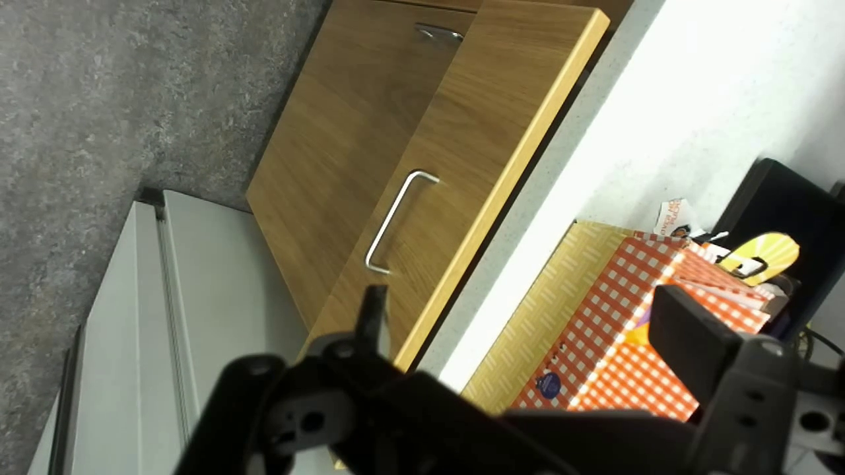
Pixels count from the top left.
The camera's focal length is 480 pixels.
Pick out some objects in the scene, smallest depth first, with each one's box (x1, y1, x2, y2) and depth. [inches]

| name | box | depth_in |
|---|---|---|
| red checkered box | [512, 233, 770, 420] | 12.9 |
| wooden drawer | [311, 0, 609, 369] | 16.4 |
| wooden cabinet | [248, 0, 609, 369] | 26.8 |
| wooden drawer | [247, 0, 475, 328] | 28.8 |
| white refrigerator | [29, 191, 307, 475] | 30.2 |

